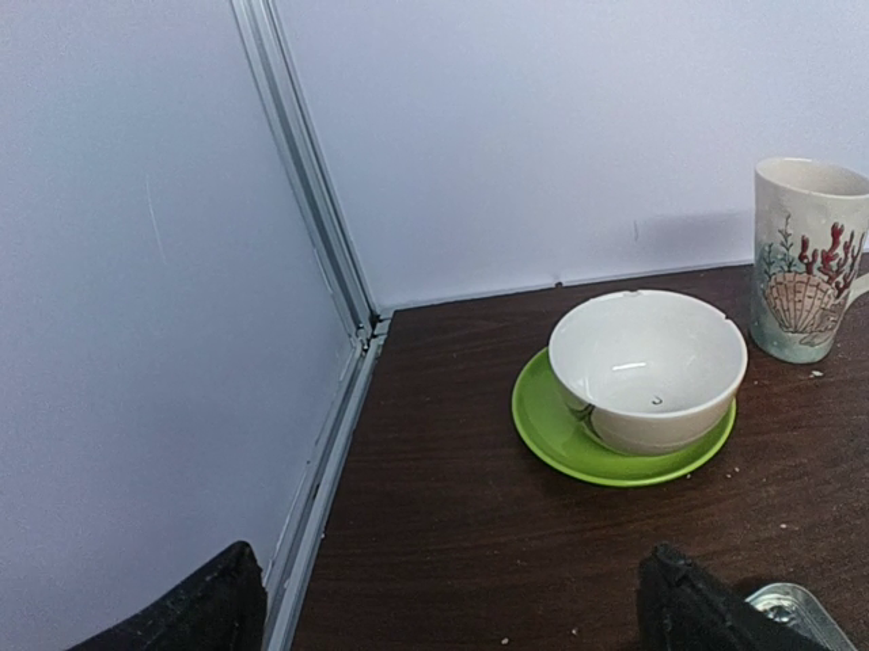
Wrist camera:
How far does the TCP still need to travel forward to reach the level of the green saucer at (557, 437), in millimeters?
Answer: about 167 millimeters
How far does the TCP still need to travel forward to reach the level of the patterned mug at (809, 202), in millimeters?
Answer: about 167 millimeters
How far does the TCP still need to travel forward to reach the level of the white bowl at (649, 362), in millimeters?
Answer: about 197 millimeters
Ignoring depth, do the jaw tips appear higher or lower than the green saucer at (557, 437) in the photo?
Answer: lower
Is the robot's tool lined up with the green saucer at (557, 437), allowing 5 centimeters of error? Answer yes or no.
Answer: no
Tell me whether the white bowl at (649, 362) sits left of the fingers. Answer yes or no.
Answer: no
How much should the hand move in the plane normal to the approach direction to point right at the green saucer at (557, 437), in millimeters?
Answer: right: 68 millimeters, down: 86 millimeters
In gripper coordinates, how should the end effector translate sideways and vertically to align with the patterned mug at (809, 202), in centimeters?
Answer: right: 22.2 centimeters, up: 7.6 centimeters
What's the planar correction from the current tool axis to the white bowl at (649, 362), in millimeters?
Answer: right: 136 millimeters, down: 48 millimeters
